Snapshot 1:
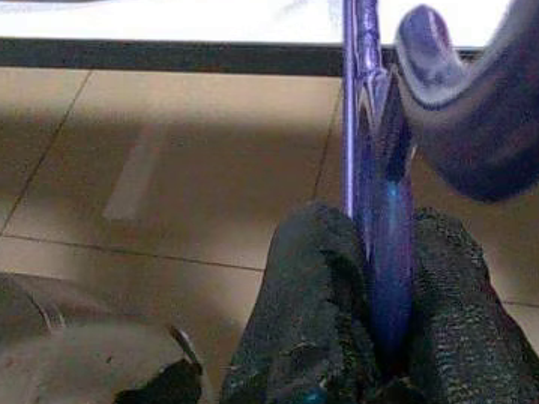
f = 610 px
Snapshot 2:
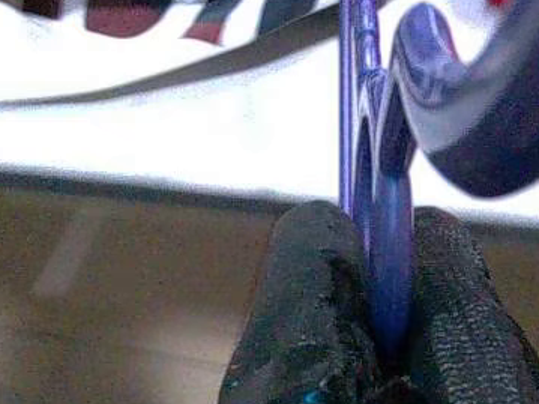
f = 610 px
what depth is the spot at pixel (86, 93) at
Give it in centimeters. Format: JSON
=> {"result_cm": 26.4}
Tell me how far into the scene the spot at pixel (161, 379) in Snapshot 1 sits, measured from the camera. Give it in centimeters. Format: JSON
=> {"result_cm": 54.7}
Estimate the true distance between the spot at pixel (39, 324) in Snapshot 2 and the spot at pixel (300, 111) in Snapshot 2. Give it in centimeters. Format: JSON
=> {"result_cm": 78.0}
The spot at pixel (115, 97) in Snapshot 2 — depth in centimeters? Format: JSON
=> {"result_cm": 26.1}
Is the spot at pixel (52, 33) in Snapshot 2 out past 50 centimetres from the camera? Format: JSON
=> {"result": false}
